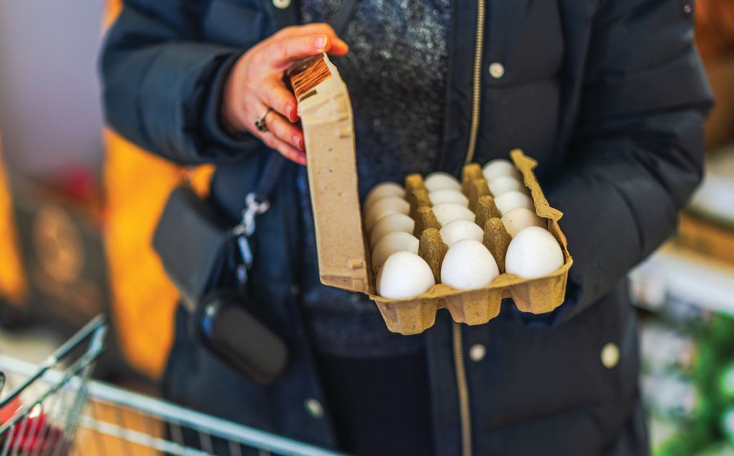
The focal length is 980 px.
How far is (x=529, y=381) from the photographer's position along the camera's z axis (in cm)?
111

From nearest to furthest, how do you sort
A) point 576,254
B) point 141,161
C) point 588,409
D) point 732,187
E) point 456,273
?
point 456,273 < point 576,254 < point 588,409 < point 732,187 < point 141,161

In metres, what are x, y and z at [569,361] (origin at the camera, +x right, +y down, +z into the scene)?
(0.23, 0.15, 1.12)

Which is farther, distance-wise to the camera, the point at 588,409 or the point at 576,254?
the point at 588,409

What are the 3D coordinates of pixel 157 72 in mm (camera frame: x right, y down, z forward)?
(-229, -171, 1080)

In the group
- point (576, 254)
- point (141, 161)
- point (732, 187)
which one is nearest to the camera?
point (576, 254)

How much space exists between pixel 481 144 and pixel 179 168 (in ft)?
4.49

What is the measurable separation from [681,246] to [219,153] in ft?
3.28

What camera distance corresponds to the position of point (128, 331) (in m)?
2.58

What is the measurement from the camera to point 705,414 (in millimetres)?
1848

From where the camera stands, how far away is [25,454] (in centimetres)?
95

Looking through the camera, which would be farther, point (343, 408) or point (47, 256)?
point (47, 256)

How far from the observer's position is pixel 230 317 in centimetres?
110

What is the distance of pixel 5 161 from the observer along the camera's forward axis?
2.98 meters

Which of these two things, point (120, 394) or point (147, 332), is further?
point (147, 332)

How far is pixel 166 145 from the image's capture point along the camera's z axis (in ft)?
3.58

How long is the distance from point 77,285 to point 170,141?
181 cm

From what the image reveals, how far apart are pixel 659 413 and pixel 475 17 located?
3.79 feet

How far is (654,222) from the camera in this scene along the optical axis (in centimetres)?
104

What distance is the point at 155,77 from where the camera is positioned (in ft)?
3.54

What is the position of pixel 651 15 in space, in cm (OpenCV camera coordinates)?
(30, -22, 105)

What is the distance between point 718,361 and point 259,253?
3.50 ft

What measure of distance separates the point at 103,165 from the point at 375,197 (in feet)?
7.92
